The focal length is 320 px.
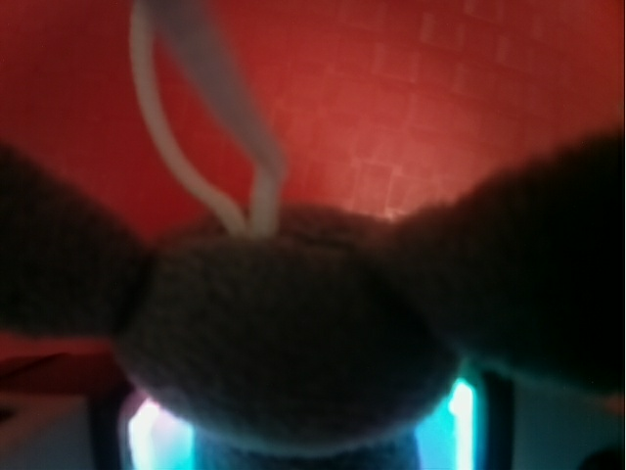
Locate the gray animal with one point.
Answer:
[294, 343]

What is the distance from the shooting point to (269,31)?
78 mm

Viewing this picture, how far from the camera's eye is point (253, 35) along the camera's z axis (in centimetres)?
7.8
